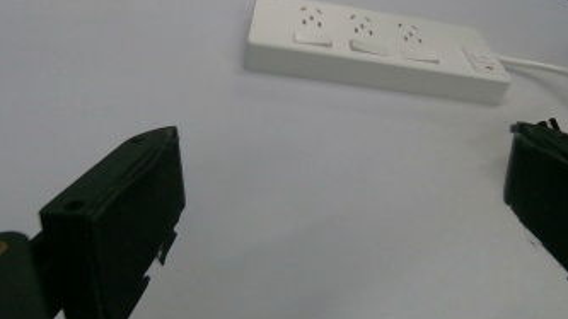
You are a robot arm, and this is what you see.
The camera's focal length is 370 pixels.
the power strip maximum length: 207 mm
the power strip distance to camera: 282 mm
